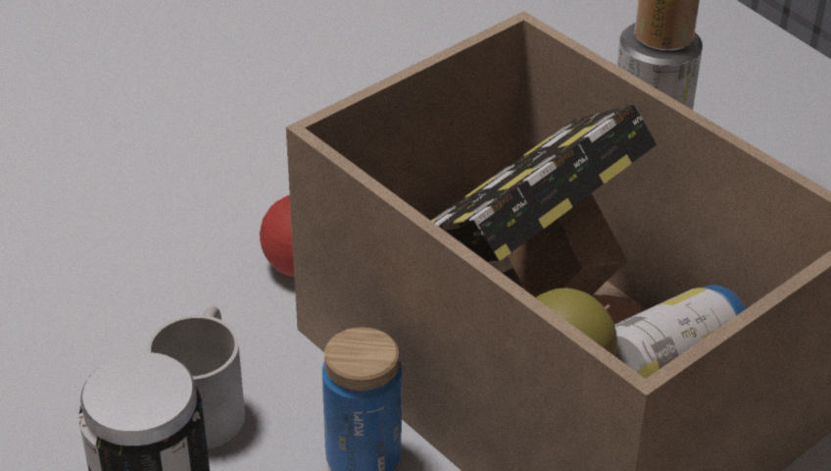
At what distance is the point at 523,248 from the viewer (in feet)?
4.243

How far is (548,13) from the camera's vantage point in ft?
5.714

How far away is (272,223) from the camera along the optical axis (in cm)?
136.2

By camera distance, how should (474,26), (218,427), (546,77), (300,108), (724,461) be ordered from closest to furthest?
(724,461)
(218,427)
(546,77)
(300,108)
(474,26)

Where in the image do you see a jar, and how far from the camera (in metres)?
(362,401), 1.150 metres

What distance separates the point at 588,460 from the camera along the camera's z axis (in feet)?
3.529

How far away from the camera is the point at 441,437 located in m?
1.228

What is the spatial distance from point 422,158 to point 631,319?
0.262m

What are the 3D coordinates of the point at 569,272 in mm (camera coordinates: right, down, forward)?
(125, 30, 1249)

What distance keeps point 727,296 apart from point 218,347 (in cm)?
41.2

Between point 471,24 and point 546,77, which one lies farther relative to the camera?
point 471,24

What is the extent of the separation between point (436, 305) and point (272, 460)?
0.665 feet

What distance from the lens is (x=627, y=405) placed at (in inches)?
39.77

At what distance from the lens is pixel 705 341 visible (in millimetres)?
1027

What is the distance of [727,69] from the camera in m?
1.660

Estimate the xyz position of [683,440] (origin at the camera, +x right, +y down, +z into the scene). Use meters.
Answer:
(0.185, 0.141, 1.065)

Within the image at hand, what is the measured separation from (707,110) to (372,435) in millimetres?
612

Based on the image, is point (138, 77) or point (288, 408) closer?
point (288, 408)
